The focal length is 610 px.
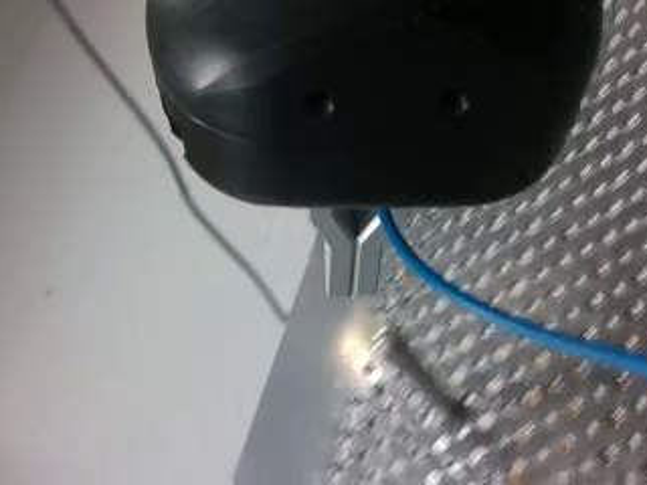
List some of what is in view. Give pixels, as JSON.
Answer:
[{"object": "cable", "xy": [516, 328]}]

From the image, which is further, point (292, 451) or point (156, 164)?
point (156, 164)

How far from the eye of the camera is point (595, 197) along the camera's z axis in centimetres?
36.7

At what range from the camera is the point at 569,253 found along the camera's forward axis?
35.8cm

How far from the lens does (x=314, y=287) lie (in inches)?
15.67

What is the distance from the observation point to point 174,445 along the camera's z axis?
1.280 ft

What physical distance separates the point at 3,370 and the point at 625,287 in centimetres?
43.4

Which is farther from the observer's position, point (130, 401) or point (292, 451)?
point (130, 401)

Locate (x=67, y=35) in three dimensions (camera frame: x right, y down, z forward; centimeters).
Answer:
(-24.5, -19.8, 59.0)

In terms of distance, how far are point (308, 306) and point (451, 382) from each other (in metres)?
0.102

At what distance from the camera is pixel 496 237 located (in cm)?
37.5

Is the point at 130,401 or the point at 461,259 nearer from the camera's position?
the point at 461,259

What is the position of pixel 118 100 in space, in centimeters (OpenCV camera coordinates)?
(-18.0, -12.5, 53.7)

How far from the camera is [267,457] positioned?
36.4cm

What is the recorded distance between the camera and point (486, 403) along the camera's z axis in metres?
0.339

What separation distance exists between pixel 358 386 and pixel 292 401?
0.043 m

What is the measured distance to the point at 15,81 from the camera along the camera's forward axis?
1.926ft

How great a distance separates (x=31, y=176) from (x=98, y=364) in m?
0.197
